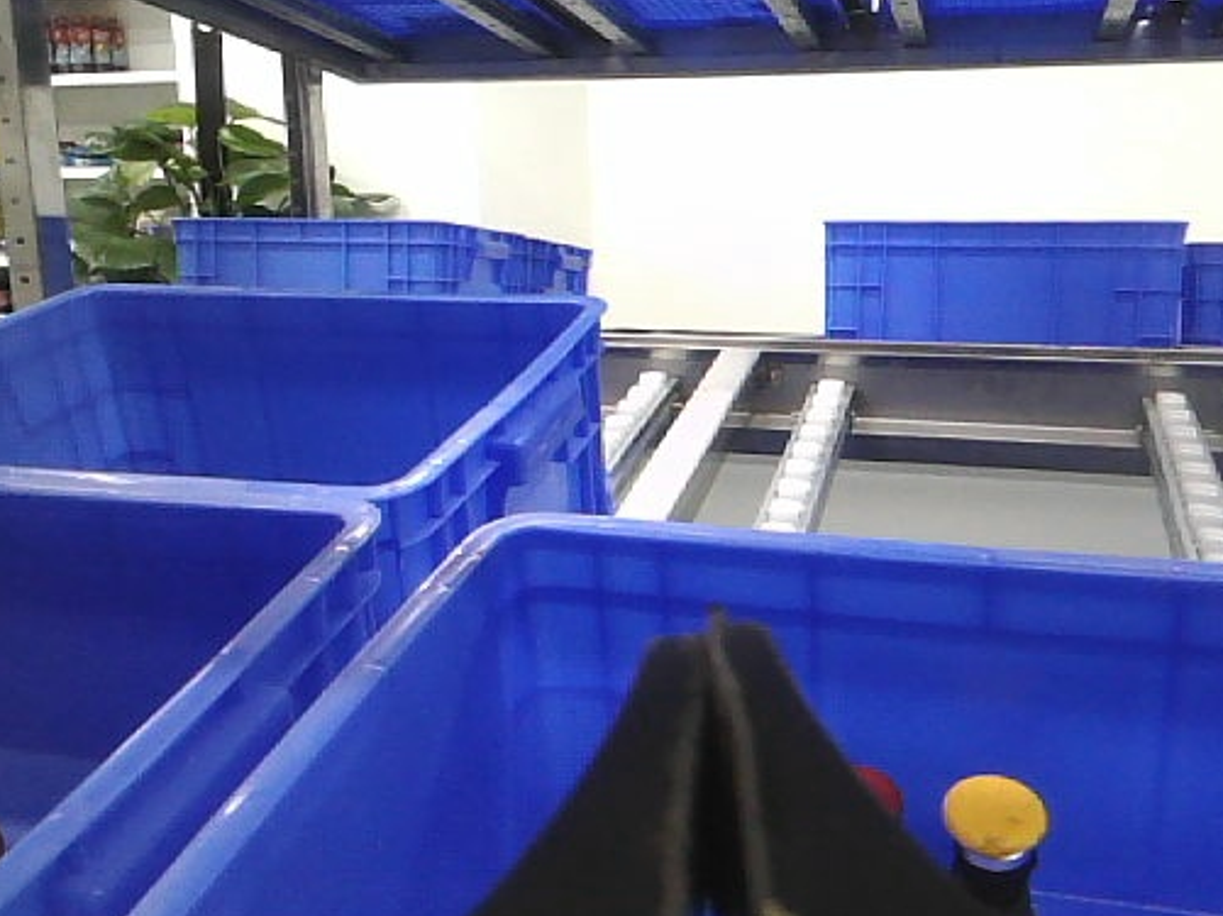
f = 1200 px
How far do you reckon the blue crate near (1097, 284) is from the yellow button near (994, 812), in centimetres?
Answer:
approx. 108.9 cm
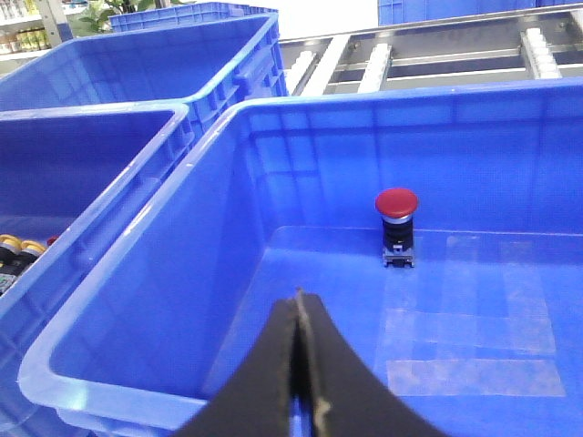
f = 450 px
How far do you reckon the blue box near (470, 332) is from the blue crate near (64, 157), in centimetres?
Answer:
approx. 50.2 cm
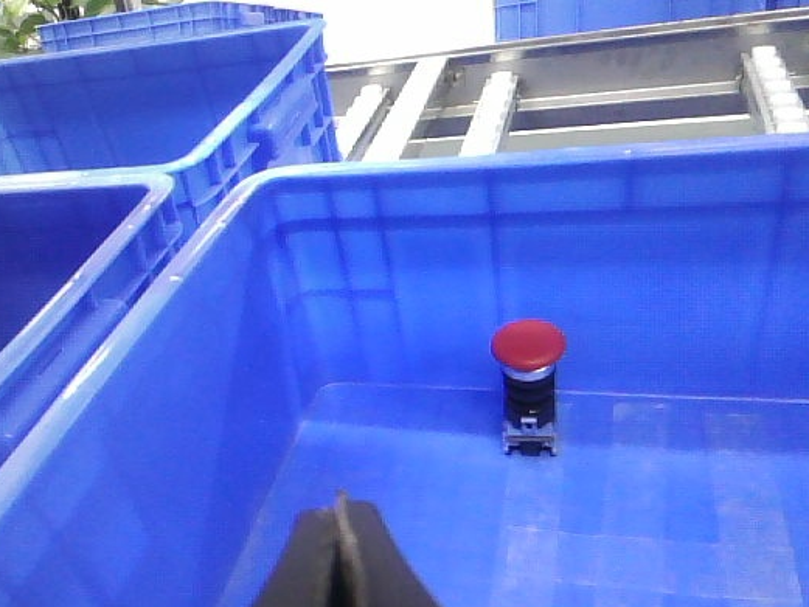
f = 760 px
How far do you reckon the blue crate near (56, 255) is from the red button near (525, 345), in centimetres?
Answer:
approx. 32.9 cm
